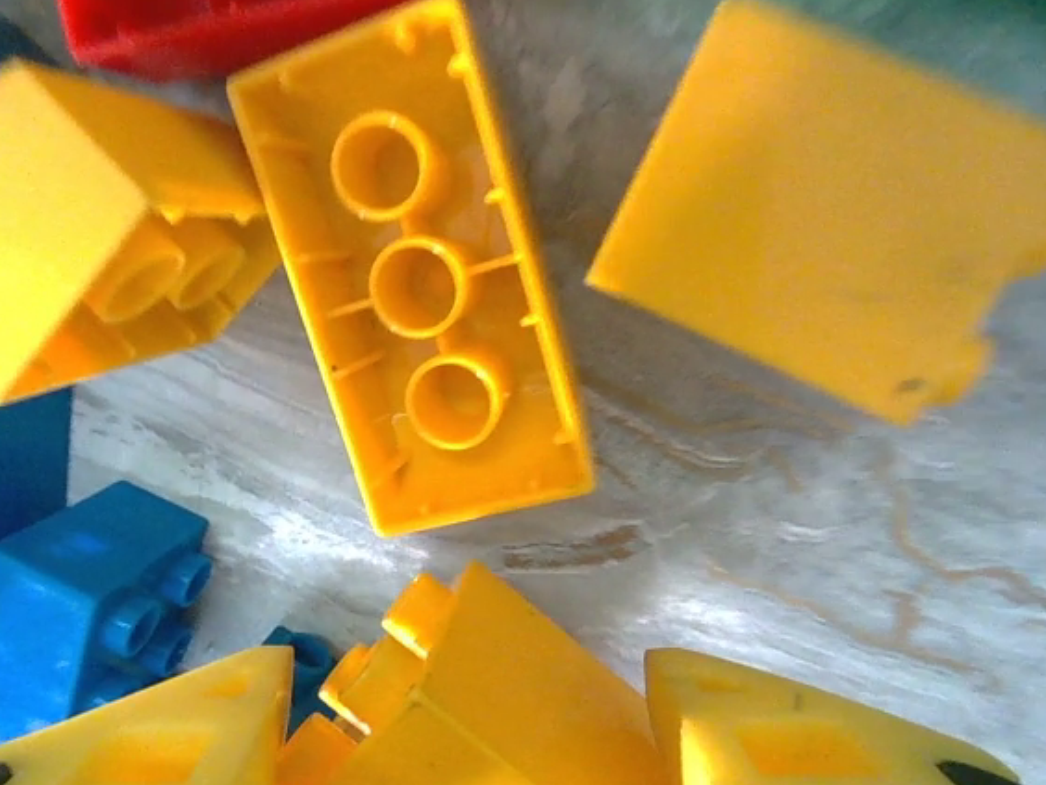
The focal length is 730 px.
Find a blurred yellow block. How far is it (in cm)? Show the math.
Position in the image: (815, 206)
Opposite edges: (658, 132), (1002, 289)
Size in pixels = √((1002 - 658)² + (289 - 132)²) = 378 px
Physical size ≈ 3.8 cm
Depth = focal length · physical size / size in pixels = 730 · 3.8 / 378 = 7.3 cm
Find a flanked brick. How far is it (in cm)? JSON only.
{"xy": [490, 726], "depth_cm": 8.3}
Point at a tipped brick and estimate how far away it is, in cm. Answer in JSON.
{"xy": [63, 232], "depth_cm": 7.5}
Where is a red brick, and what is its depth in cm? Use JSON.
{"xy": [232, 8], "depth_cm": 9.5}
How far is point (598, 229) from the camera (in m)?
0.11
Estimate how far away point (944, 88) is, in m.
0.07
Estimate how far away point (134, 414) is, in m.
0.13
